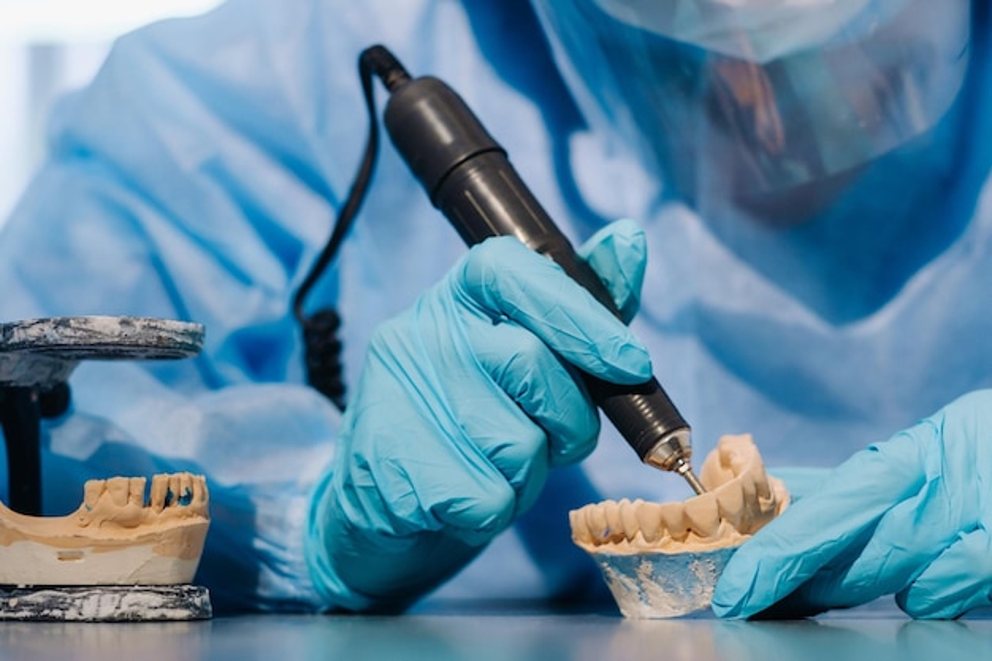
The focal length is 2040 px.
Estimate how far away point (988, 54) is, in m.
0.738
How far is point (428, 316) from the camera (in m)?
0.647
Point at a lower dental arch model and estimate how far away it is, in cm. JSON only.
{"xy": [693, 515], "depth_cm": 56.9}
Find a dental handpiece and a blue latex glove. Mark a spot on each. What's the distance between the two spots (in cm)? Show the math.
Dental handpiece: pixel (518, 214), depth ≈ 62.6 cm
Blue latex glove: pixel (469, 414), depth ≈ 62.1 cm
Gap in the image plane ≈ 6.3 cm
Depth gap = 62.6 − 62.1 = 0.5 cm
Straight-line distance = √(gap in the image plane² + depth gap²) = √(6.3² + 0.5²) = 6.3 cm
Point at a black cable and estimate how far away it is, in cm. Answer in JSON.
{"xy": [328, 319], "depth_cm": 75.9}
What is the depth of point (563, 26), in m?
0.765
